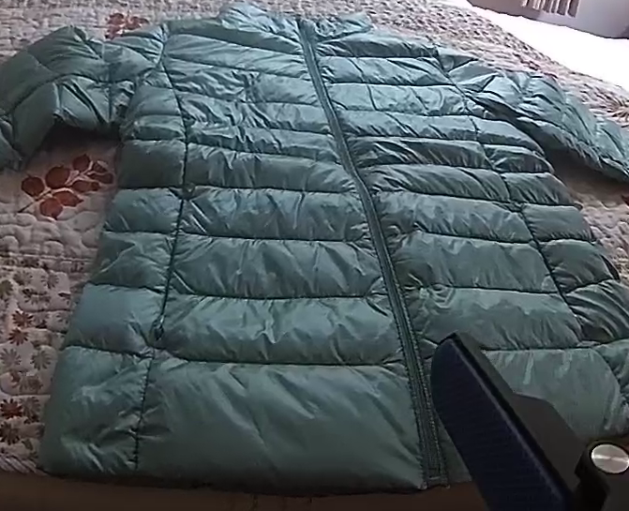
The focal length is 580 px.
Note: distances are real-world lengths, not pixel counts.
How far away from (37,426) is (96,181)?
0.728 ft

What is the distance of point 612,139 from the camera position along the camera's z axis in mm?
637

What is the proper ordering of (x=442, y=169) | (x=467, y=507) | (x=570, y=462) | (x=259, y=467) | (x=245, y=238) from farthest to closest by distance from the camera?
(x=442, y=169) > (x=245, y=238) > (x=467, y=507) > (x=259, y=467) > (x=570, y=462)

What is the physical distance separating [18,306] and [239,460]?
186 mm

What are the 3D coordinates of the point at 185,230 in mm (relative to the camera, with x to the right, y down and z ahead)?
(-91, -17, 399)

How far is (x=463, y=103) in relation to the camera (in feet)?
2.021

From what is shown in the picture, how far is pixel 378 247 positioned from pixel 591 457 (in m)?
0.351

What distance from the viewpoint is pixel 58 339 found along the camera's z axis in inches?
13.30

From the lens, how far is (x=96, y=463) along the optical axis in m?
0.266

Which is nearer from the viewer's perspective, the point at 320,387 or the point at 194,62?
the point at 320,387

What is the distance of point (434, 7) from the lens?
35.55 inches

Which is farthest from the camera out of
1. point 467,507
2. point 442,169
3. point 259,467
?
point 442,169

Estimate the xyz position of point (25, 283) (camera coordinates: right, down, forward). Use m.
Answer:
(-0.196, 0.024, 0.359)

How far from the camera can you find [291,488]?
28.9 cm

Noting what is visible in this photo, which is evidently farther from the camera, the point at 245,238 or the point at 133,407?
the point at 245,238

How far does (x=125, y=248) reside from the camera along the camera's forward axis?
37.7 centimetres

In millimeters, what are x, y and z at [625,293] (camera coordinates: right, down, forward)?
(264, 39, 433)

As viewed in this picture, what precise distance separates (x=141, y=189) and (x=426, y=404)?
0.849 ft

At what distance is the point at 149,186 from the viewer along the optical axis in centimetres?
42.1

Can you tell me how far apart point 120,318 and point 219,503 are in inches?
4.97

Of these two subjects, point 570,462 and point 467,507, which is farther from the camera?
point 467,507

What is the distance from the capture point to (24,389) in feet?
1.003

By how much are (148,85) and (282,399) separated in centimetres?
34.5
